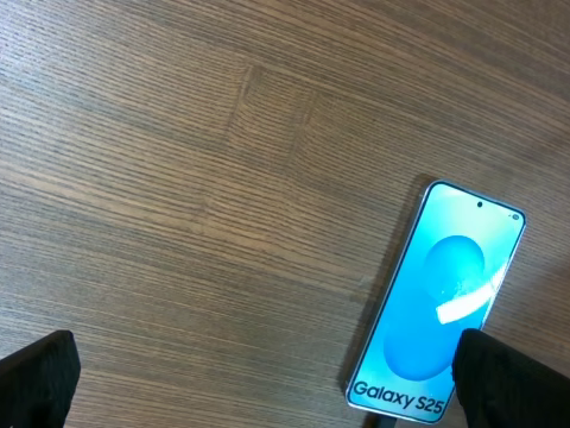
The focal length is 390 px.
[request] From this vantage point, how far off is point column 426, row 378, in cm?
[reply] The camera is 25 centimetres from point column 426, row 378.
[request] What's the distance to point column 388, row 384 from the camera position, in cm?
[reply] Somewhere near 24 centimetres.
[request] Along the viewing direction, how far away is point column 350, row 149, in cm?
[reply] It's about 22 centimetres away.
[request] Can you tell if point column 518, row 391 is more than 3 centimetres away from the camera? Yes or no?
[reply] Yes.
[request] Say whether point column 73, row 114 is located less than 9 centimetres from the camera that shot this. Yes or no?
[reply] No.
